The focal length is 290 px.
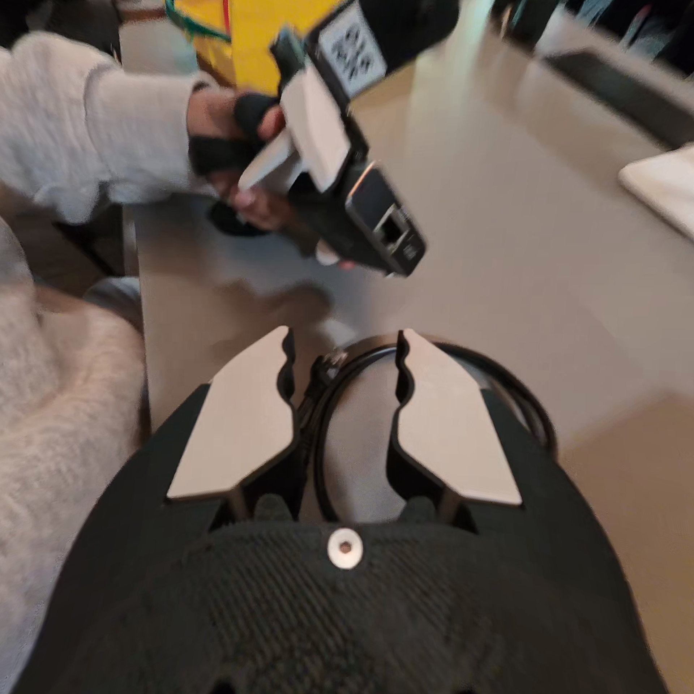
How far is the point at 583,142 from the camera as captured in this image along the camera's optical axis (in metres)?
0.344

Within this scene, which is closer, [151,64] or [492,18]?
[151,64]

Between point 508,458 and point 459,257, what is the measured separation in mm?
220

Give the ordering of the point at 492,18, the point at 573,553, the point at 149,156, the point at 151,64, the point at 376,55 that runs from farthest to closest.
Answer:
the point at 492,18 > the point at 151,64 > the point at 149,156 > the point at 376,55 > the point at 573,553

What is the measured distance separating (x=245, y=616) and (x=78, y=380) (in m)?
0.185

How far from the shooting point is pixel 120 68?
0.213 m

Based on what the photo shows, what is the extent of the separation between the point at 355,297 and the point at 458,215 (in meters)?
0.141

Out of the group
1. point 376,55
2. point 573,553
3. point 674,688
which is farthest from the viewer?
point 376,55

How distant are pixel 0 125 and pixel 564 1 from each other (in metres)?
2.732

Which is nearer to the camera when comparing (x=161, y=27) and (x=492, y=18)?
(x=161, y=27)

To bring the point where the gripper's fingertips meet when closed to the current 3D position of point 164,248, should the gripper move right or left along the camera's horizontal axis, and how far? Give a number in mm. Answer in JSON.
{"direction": "left", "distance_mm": 154}

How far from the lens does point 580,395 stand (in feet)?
0.654

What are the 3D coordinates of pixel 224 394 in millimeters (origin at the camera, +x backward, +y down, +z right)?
(-88, 14, -37)

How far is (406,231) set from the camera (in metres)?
0.134

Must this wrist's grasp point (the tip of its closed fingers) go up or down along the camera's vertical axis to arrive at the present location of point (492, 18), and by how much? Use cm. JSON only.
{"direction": "up", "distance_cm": 57.9}

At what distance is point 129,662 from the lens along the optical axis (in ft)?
0.127

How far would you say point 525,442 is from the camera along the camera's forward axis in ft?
0.247

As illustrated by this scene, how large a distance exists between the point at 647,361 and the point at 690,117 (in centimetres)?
41.9

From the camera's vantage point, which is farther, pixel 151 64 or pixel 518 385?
pixel 151 64

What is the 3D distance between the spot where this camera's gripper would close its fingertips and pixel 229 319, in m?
0.114

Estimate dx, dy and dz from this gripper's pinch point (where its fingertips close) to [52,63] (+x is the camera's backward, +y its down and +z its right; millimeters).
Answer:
(-51, -184, -198)

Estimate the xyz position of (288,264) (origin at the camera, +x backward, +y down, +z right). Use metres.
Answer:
(-0.244, -0.070, -0.049)

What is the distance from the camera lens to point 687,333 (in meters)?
0.225

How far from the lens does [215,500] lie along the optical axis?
62mm

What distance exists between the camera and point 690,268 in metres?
0.257

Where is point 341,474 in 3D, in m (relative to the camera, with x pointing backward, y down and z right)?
(-0.171, 0.075, -0.003)

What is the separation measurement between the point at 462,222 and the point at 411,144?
13.1cm
